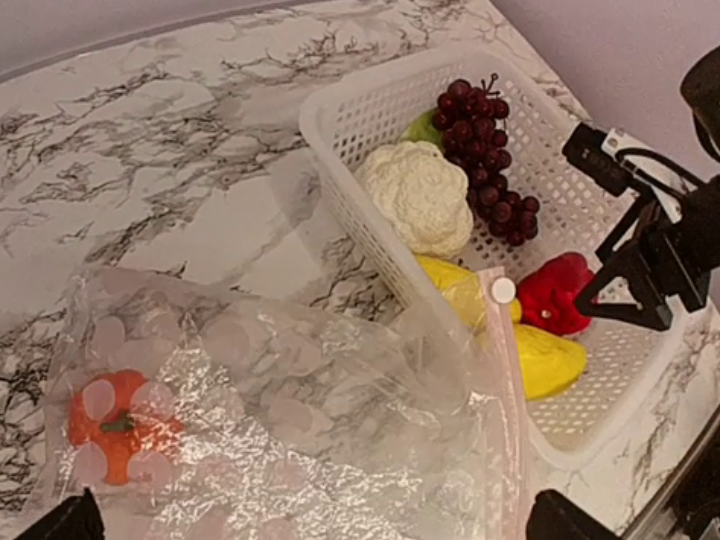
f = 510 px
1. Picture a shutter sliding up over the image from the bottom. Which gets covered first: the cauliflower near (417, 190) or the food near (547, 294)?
the food
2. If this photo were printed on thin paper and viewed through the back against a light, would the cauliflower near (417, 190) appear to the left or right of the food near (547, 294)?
right
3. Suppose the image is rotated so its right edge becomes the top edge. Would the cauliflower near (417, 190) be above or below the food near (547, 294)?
below
